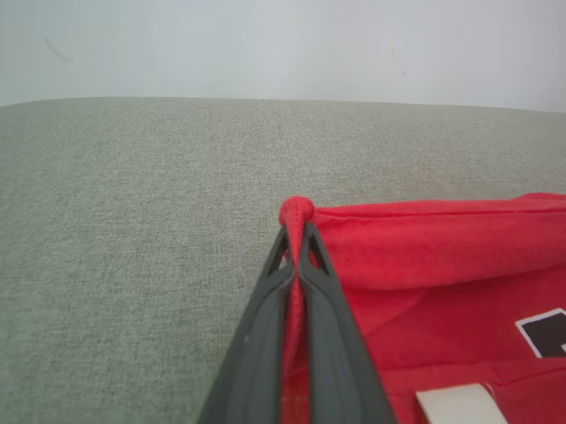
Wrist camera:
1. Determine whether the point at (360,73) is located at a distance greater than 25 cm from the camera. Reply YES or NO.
YES.
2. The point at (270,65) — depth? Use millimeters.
444 mm.
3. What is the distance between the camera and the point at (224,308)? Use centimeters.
13.1 cm.
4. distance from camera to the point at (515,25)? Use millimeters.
447 mm.
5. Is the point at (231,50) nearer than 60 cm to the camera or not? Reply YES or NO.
YES.
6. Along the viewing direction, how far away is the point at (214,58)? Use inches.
16.9 in.
